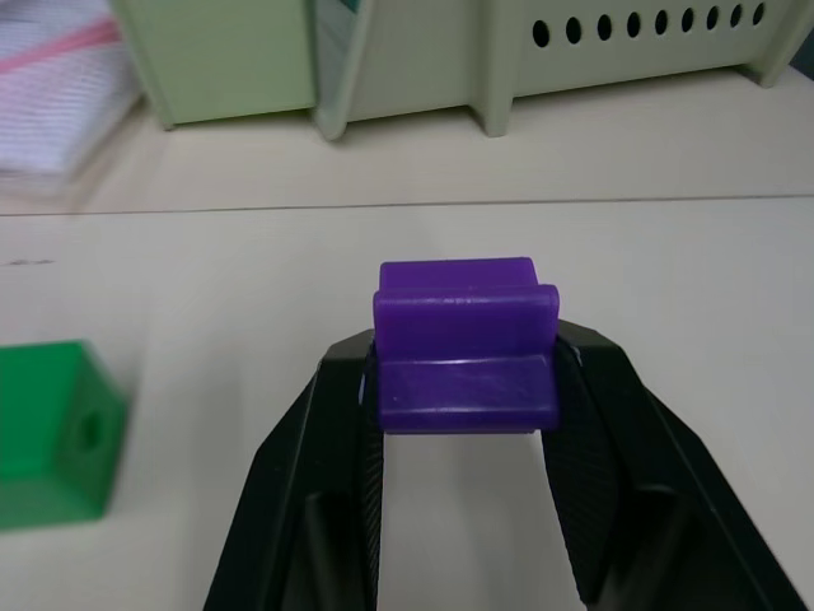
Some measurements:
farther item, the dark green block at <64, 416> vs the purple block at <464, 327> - the dark green block
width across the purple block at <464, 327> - 29 millimeters
